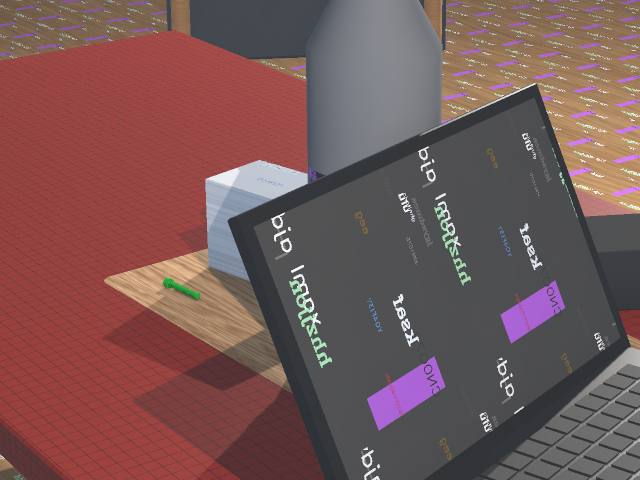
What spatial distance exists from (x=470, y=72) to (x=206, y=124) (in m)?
3.004

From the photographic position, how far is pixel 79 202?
4.836 ft

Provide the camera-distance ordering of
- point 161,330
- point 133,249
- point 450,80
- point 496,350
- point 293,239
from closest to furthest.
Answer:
1. point 293,239
2. point 496,350
3. point 161,330
4. point 133,249
5. point 450,80

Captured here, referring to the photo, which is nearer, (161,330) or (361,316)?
(361,316)

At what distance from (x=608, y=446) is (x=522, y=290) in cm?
11.9

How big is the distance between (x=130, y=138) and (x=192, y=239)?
0.934 feet

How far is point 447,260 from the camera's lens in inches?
40.54

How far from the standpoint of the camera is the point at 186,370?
3.798ft

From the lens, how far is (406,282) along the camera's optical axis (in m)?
0.997

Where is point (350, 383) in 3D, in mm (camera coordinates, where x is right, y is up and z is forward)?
(17, -82, 943)

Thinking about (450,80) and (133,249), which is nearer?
(133,249)

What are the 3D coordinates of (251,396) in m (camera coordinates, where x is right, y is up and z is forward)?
(-0.046, -0.106, 1.120)

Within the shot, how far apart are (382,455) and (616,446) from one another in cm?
16.4

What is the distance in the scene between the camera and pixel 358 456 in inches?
36.85

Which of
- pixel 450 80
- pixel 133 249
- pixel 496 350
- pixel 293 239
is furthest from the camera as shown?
pixel 450 80

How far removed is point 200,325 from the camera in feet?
4.025

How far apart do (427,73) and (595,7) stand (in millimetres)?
4380

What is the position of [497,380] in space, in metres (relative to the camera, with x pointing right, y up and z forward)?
(0.111, -0.088, 1.041)

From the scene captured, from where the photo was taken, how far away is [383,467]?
94.9 centimetres

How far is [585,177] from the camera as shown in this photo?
3799 millimetres

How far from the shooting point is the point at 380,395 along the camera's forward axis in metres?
0.960

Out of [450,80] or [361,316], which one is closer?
[361,316]

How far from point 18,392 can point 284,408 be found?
18.4 cm
